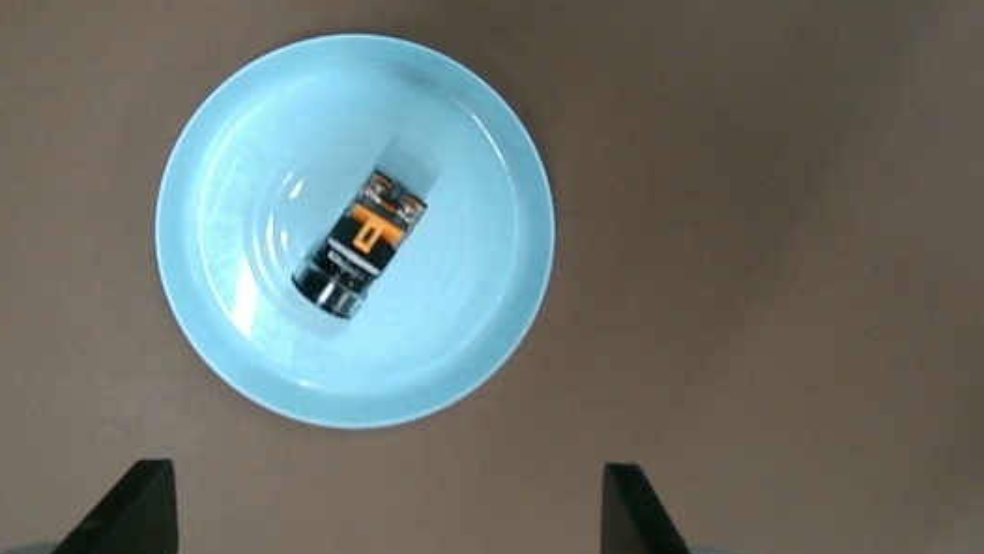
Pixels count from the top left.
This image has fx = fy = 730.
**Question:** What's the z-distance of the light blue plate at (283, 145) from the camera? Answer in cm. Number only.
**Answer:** 34.2

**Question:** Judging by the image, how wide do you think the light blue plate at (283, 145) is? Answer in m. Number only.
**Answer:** 0.185

